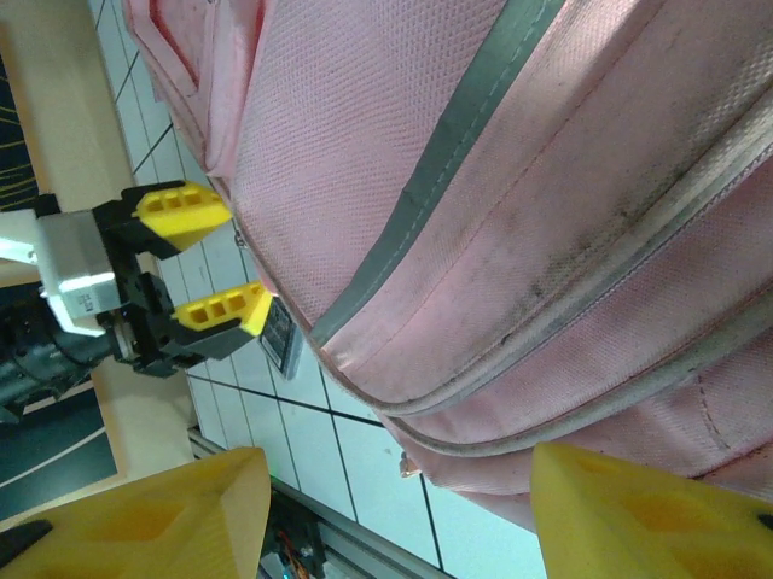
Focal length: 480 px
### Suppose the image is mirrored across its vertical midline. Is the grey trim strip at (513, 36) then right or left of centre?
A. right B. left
B. left

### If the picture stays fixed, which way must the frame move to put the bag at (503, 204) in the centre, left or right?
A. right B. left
A. right

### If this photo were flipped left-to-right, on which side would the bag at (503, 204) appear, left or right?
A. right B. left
B. left

